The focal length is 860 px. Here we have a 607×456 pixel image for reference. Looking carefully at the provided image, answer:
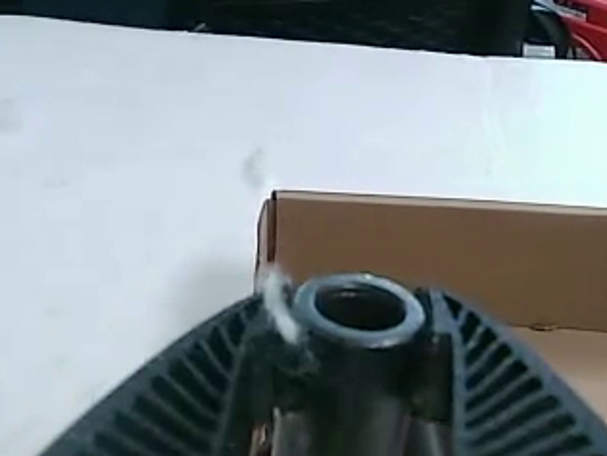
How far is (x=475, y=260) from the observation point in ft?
0.936

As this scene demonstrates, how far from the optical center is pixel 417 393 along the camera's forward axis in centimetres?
12.4

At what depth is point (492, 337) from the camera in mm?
119

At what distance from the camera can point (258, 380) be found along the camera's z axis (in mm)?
121

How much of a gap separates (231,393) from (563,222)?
189 mm

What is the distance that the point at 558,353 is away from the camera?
29.3cm

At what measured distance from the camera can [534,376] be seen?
0.109 metres

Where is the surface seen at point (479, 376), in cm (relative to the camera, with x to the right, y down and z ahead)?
(2.2, 1.9, 11.0)

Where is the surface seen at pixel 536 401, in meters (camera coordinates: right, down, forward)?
(0.028, 0.021, 0.104)

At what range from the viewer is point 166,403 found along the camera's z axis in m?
0.108

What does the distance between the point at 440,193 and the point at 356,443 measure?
241 mm

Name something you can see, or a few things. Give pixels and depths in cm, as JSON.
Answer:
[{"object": "cardboard box", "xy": [515, 235], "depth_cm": 27.8}, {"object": "bolted sleeve", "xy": [356, 416], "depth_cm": 12.2}]

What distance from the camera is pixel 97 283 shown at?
0.305m

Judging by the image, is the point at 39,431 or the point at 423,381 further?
the point at 39,431

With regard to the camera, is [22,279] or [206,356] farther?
[22,279]

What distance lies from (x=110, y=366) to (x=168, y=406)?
0.175 m
